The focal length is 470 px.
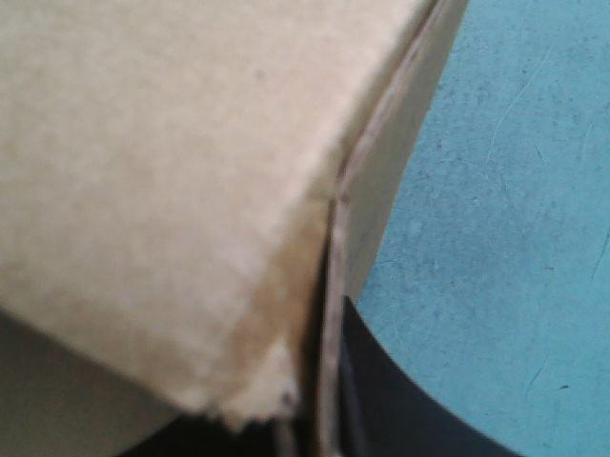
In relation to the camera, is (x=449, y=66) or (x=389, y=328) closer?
(x=389, y=328)

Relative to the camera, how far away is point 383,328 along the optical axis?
229 millimetres

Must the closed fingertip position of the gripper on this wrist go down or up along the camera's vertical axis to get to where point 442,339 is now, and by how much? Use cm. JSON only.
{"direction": "down", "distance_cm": 3.2}

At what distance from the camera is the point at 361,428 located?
66mm

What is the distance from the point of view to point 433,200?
0.841ft

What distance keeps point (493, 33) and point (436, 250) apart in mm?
151

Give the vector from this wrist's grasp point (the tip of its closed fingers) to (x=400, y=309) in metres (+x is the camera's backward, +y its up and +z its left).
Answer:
(-0.111, -0.019, -0.046)

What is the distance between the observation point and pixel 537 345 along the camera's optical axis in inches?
8.97

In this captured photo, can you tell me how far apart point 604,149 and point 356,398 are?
0.26m

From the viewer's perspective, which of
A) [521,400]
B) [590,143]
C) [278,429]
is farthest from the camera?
[590,143]

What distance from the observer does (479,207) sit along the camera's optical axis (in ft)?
0.84

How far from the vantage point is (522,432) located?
21.4 centimetres

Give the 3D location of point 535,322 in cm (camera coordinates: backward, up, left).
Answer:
(-23.2, -5.7, -11.3)

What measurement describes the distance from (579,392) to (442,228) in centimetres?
9.7

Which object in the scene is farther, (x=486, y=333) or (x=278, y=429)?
(x=486, y=333)

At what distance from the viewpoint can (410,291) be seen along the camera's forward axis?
0.776 feet

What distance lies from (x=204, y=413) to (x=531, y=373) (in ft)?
0.66

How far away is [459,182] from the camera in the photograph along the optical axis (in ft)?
0.85

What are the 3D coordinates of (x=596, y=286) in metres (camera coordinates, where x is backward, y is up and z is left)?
(-0.238, -0.040, -0.146)

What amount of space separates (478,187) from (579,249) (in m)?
0.06

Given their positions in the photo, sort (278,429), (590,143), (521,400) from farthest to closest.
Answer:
(590,143) > (521,400) > (278,429)

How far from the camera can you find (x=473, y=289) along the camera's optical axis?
237 mm

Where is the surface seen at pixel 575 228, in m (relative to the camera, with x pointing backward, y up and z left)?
(-0.249, -0.012, -0.142)

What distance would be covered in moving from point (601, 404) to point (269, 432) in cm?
21.7

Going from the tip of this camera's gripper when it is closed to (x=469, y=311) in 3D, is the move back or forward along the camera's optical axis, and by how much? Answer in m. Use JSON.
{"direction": "forward", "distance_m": 0.111}

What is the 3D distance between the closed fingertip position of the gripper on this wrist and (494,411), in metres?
0.14

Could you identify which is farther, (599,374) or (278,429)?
(599,374)
